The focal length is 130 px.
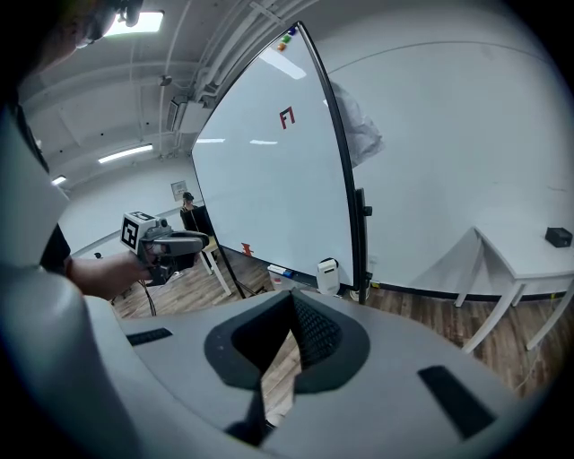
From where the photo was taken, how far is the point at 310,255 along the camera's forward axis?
486 millimetres

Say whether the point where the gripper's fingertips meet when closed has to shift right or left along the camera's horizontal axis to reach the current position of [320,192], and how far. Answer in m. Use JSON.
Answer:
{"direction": "right", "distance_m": 0.098}

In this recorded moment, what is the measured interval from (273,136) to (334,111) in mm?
218

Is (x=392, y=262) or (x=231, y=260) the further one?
(x=231, y=260)

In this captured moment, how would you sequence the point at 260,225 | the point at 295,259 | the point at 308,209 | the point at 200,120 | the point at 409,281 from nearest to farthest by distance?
the point at 308,209, the point at 295,259, the point at 260,225, the point at 409,281, the point at 200,120

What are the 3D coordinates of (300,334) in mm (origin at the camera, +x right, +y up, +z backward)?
(9, -83, -87)

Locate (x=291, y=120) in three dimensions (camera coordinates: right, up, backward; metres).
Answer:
(0.007, 0.314, -0.341)

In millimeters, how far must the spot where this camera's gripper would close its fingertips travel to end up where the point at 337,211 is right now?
307

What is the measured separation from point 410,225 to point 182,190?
5297 millimetres

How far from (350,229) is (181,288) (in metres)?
2.968

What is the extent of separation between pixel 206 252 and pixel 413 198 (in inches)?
85.12

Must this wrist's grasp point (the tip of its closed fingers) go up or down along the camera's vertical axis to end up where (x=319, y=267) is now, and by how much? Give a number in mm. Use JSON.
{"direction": "down", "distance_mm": 71}

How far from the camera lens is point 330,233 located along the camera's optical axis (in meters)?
0.401

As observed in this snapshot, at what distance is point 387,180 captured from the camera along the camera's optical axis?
0.904 metres

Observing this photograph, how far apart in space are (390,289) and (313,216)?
1396 mm

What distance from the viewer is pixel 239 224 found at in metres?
0.775

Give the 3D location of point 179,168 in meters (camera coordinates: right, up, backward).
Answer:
(-3.511, 1.884, -3.467)

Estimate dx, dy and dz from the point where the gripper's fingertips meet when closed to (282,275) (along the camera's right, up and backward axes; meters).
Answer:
(-0.019, -0.166, -0.474)

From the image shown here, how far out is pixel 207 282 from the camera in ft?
6.832

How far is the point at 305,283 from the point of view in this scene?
0.503 metres

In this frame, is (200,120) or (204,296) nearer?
(204,296)

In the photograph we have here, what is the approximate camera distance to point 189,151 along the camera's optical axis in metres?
3.606

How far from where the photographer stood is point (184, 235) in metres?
0.272

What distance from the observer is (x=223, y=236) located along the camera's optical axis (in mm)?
1037

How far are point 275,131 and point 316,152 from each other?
0.552 feet

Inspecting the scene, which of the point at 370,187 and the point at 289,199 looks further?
the point at 370,187

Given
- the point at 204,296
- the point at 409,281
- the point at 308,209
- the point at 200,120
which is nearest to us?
the point at 308,209
